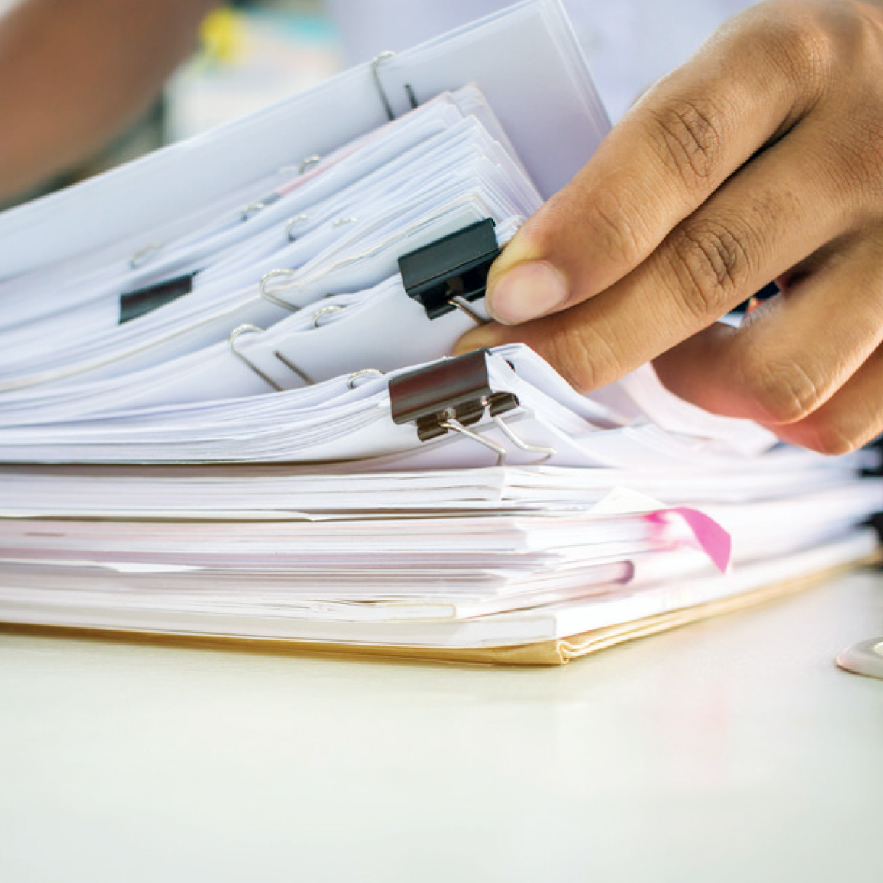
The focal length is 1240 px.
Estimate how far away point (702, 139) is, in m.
0.23
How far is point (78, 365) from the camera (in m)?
0.27
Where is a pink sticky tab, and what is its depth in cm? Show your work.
Pixel: (695, 532)
Edges: (658, 510), (729, 554)
Apparent size = sqrt((729 - 658)^2 + (554 - 510)^2) = 84 px
Real size ≈ 1.8 cm
Depth = focal length * real size / apparent size = 1240 * 1.8 / 84 = 26.6 cm
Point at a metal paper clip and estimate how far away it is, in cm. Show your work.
Pixel: (276, 356)
Edges: (231, 333), (315, 383)
Apparent size = sqrt((315 - 231)^2 + (383 - 333)^2) = 98 px
Real size ≈ 2.0 cm
Depth = focal length * real size / apparent size = 1240 * 2.0 / 98 = 25.3 cm
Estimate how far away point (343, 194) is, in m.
0.25
